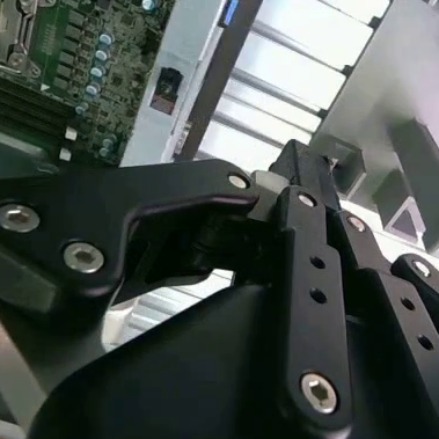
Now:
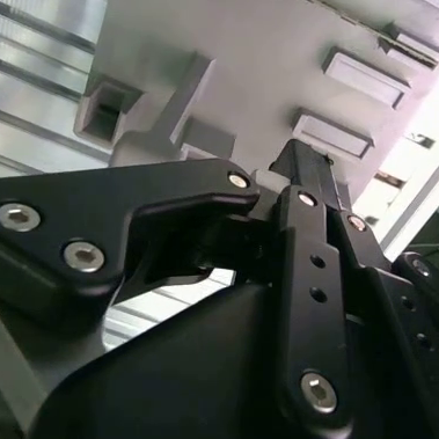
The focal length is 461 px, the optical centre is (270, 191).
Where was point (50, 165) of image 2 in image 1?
hidden
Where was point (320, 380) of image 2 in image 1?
on the gripper
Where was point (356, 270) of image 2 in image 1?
on the gripper
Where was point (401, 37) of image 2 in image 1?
out of view
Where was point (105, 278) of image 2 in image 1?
on the gripper
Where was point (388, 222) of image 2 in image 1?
out of view
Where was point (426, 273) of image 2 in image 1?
on the gripper
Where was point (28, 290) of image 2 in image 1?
on the gripper
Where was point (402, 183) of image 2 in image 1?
out of view
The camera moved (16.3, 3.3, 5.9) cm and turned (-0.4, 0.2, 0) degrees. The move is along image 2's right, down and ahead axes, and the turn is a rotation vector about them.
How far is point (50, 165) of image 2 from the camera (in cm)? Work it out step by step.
In image 1: hidden, so can't triangulate
Depth by eye: about 36.4 cm
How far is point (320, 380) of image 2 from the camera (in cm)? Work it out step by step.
In image 1: it moves with the camera, so can't triangulate
Depth by eye: about 6.8 cm
